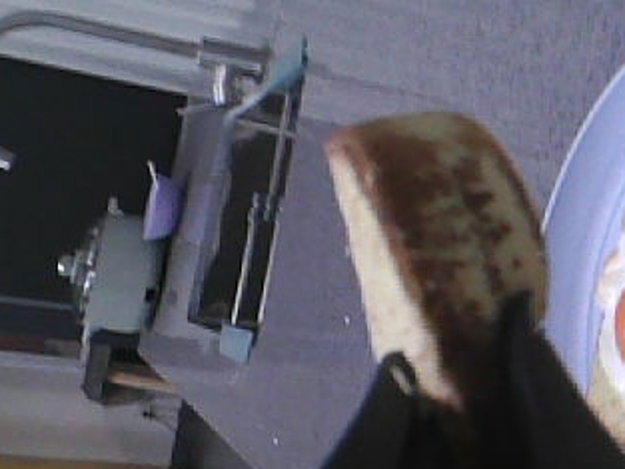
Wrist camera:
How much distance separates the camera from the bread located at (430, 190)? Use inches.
4.4 inches
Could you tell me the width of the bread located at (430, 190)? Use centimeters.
2.2 centimeters
